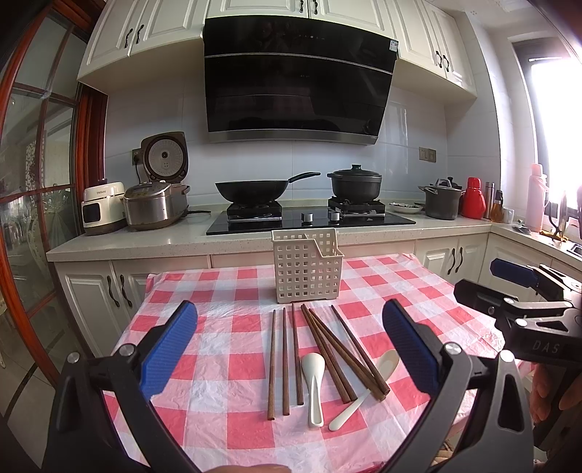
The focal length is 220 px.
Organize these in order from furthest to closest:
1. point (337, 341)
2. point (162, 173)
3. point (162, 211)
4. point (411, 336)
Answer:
point (162, 173)
point (162, 211)
point (337, 341)
point (411, 336)

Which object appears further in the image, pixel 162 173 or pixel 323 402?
pixel 162 173

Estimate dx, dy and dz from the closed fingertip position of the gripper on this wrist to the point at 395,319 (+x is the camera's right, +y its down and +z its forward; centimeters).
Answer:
(5.2, 0.5, -3.3)

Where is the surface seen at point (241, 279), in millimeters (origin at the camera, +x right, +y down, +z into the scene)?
(-133, 110, 599)

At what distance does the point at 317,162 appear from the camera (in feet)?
3.942

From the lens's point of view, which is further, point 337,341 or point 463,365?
point 337,341

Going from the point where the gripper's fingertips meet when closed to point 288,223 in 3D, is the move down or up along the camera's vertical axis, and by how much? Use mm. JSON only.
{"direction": "up", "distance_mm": 92}

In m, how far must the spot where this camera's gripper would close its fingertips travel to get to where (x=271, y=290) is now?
0.421

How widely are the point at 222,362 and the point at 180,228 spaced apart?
62.7cm

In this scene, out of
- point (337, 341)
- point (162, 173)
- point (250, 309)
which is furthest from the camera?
point (162, 173)

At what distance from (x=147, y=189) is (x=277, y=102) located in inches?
27.21

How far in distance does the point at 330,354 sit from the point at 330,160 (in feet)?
3.630

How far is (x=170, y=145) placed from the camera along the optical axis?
92.5 centimetres

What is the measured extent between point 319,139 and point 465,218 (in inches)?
36.19

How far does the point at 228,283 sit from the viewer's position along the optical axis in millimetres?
575

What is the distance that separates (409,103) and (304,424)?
171.4cm

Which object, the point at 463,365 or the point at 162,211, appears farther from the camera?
the point at 162,211

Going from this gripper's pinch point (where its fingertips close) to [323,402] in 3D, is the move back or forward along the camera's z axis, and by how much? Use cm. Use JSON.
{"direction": "forward", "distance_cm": 10.5}

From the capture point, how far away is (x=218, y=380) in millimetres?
271

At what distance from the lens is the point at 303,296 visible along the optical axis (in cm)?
48.0

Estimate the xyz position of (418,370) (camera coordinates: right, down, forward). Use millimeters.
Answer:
(53, 54, 69)

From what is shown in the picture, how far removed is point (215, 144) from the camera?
108.0 cm

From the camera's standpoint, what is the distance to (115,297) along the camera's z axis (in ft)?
2.055

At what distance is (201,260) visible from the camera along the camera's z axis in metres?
0.649

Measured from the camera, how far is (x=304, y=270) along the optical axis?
1.527 ft

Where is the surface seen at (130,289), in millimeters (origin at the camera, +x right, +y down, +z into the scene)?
(-563, 174, 632)

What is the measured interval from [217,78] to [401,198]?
4.258ft
